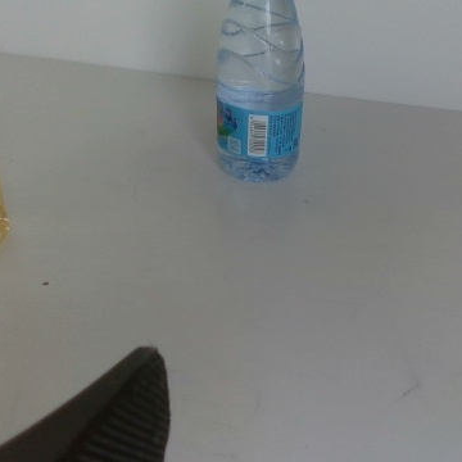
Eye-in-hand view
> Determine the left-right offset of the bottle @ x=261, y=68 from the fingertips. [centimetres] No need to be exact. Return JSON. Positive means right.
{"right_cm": -4}
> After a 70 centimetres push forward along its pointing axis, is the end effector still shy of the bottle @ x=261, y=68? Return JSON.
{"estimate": false}
